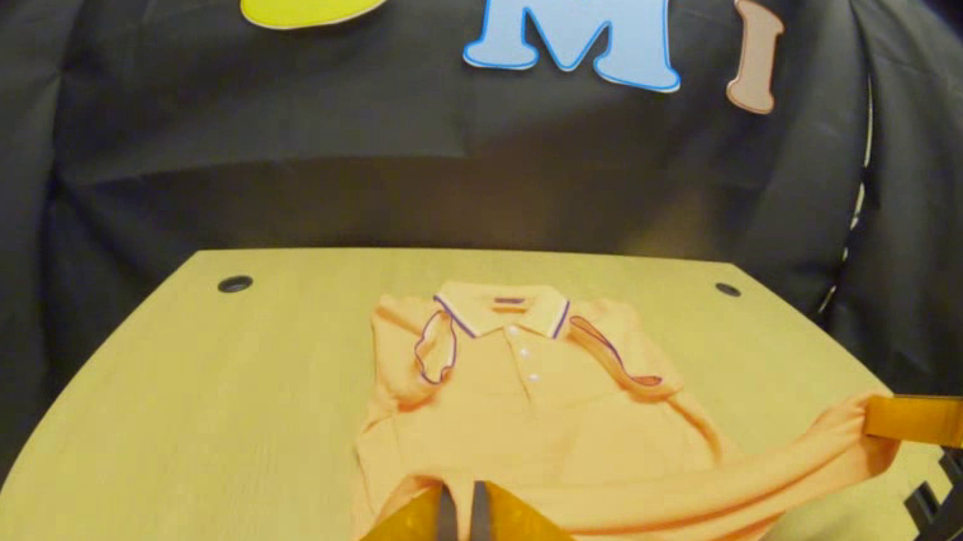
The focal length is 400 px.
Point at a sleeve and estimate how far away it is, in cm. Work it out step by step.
Position in the image: (413, 331)
Endpoints: (374, 350), (456, 350)
Apparent span = 456 − 374 = 82 px
Actual span ≈ 9.2 cm
Depth = focal length × actual span ÷ apparent span = 400 × 9.2 ÷ 82 = 44.9 cm
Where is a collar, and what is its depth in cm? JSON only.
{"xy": [487, 305], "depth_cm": 54.7}
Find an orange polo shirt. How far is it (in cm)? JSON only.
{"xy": [531, 398], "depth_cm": 39.1}
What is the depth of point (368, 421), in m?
0.348
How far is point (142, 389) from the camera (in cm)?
33.8
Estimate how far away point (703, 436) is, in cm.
33.6
